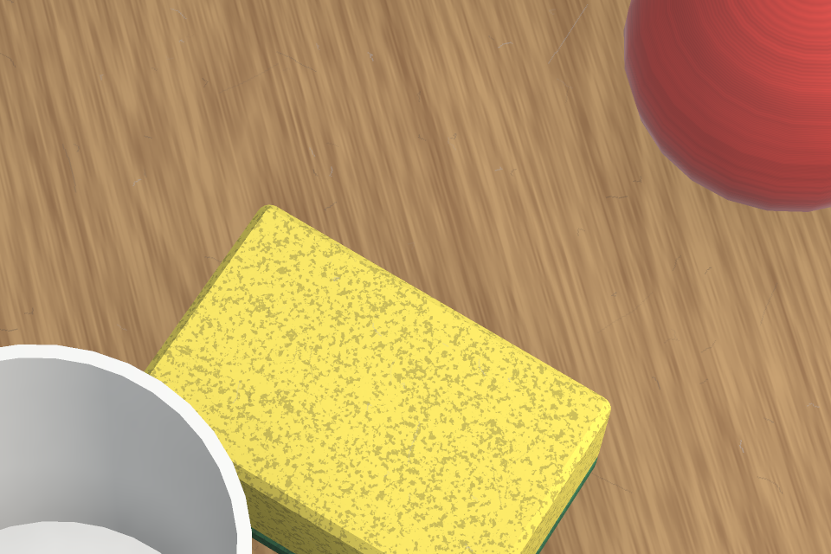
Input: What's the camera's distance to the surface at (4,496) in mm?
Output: 782
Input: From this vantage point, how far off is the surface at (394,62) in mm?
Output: 861
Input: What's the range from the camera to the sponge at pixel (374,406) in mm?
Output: 784
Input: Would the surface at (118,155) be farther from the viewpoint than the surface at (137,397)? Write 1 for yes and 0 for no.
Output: 1
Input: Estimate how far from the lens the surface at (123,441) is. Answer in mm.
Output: 746
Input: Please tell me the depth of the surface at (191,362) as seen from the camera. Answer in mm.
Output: 786
